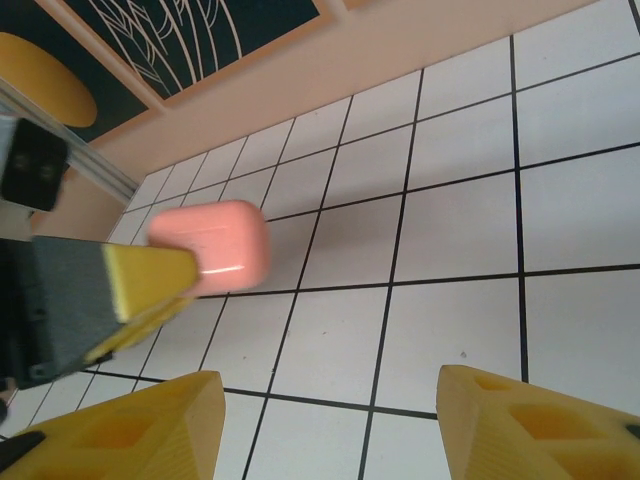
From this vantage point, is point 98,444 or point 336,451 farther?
point 336,451

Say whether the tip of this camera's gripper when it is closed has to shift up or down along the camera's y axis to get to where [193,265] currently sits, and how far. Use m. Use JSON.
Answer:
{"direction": "up", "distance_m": 0.025}

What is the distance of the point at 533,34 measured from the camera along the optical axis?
0.406 meters

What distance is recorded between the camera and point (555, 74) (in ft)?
1.179

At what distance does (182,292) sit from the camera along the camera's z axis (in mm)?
180

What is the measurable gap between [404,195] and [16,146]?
0.298 meters

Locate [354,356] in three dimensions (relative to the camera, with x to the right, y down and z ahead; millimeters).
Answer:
(27, 88, 311)

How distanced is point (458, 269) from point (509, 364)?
0.266 feet

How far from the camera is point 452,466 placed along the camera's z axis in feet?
0.274

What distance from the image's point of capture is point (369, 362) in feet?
0.988

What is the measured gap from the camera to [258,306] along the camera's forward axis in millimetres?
406

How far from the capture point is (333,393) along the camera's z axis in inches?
11.95

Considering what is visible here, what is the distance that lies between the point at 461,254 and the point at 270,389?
195 mm

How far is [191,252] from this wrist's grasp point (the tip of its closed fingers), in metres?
0.114

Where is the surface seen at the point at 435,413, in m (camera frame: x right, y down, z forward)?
(0.075, 0.110, 0.255)

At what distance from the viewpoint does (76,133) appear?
0.761m

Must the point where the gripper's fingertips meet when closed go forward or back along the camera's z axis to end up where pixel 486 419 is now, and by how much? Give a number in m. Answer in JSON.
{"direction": "back", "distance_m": 0.027}

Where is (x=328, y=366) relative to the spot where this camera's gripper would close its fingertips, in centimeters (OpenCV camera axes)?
(0.5, 6.5, 22.7)

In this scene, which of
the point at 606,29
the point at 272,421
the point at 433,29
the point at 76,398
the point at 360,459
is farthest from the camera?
the point at 76,398

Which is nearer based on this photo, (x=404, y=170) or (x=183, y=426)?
(x=183, y=426)

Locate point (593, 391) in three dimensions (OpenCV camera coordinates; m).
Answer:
(0.151, 0.081, 0.216)

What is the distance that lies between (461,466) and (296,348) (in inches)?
10.94

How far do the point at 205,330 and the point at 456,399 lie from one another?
38.9 cm

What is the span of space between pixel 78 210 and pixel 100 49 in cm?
34.1

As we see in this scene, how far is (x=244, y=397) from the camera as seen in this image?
34.9cm

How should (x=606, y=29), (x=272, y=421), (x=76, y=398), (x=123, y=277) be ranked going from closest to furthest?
(x=123, y=277)
(x=272, y=421)
(x=606, y=29)
(x=76, y=398)

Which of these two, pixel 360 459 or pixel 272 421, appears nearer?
pixel 360 459
